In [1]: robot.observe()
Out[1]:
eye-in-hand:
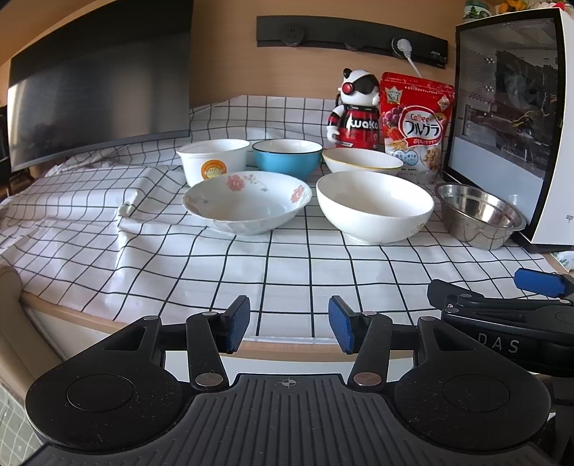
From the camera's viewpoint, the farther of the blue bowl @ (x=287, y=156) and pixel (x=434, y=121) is pixel (x=434, y=121).
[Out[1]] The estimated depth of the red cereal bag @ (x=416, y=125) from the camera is 52.2 cm.
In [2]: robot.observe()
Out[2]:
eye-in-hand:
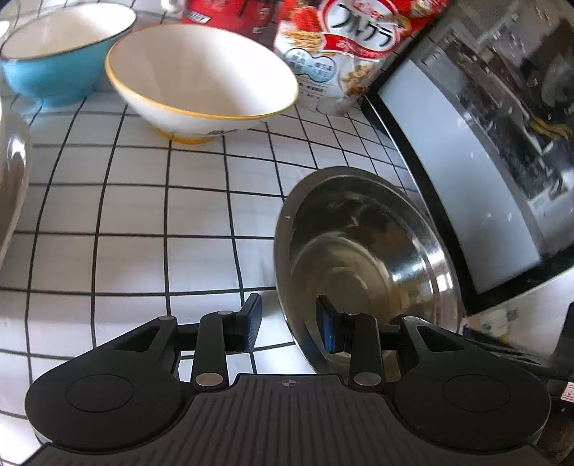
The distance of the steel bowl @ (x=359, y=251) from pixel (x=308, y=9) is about 24.7 cm.
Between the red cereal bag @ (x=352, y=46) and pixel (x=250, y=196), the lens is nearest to pixel (x=250, y=196).
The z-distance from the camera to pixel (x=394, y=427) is 4.2 cm.
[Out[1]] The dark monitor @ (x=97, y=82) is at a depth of 46.8 cm.
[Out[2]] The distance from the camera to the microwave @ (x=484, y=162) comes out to 23.0 cm.
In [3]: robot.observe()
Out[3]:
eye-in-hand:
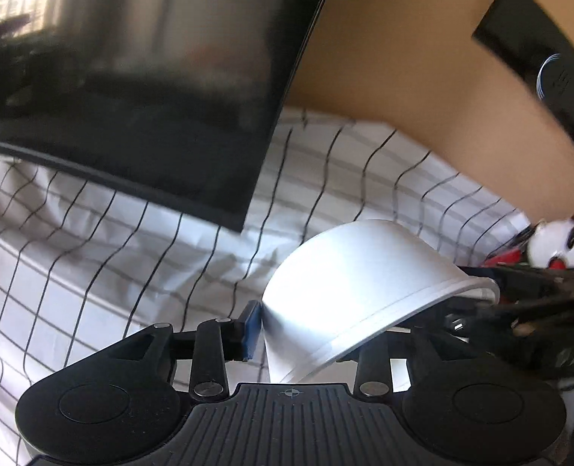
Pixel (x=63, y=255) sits 21.3 cm from the camera.
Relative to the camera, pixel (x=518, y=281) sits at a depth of 13.5 cm.
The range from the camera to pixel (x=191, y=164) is 19.5 cm.
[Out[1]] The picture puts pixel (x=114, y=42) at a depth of 42.6 cm.
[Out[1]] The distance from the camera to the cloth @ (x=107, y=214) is 40.8 cm.
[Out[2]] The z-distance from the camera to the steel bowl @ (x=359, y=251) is 21.4 cm.
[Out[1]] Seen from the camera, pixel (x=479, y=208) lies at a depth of 38.7 cm.
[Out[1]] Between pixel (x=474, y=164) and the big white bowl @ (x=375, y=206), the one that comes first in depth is the big white bowl @ (x=375, y=206).
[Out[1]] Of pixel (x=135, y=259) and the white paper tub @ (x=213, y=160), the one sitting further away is the white paper tub @ (x=213, y=160).
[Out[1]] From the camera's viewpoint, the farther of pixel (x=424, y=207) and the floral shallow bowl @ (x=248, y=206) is the floral shallow bowl @ (x=248, y=206).
